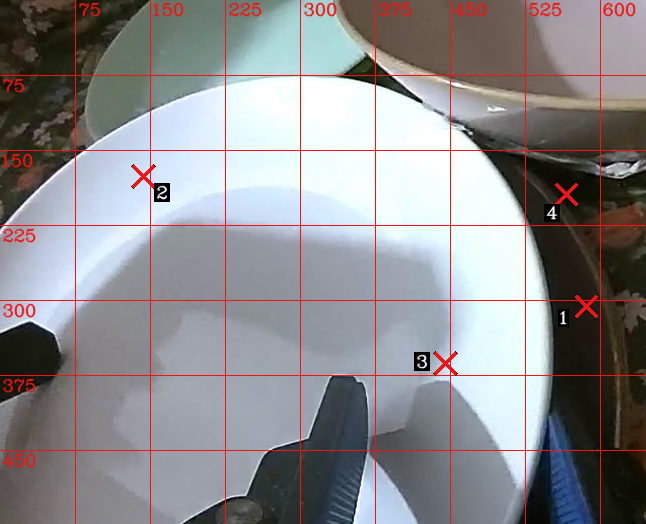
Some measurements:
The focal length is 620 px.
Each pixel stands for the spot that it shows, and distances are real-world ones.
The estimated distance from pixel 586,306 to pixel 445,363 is 34 millimetres.
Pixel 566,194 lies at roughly 165 millimetres from the camera.
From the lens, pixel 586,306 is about 127 millimetres away.
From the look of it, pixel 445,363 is 123 millimetres from the camera.
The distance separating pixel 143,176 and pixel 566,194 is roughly 131 millimetres.
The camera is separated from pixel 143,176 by 196 millimetres.
